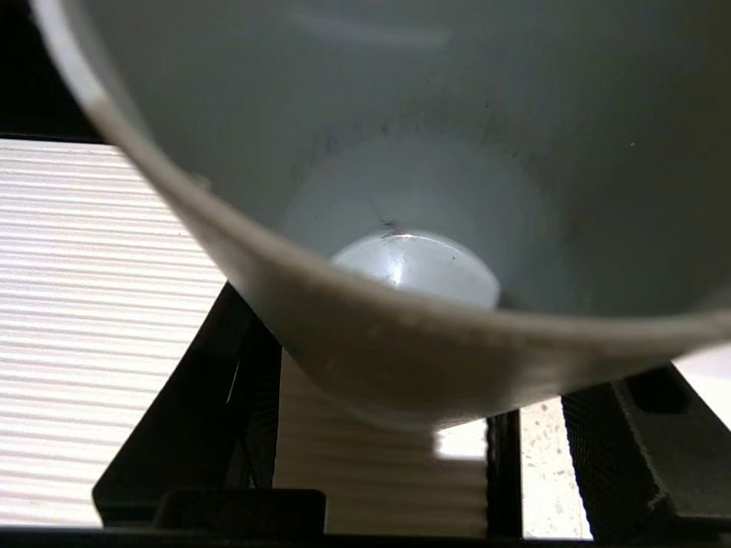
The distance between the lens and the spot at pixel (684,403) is 8.3 centimetres.
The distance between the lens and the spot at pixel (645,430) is 7.8 centimetres.
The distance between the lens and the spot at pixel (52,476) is 13.0 centimetres.
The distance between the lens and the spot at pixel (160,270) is 15.6 centimetres.
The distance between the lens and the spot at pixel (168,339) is 14.7 centimetres.
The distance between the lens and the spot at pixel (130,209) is 16.6 centimetres.
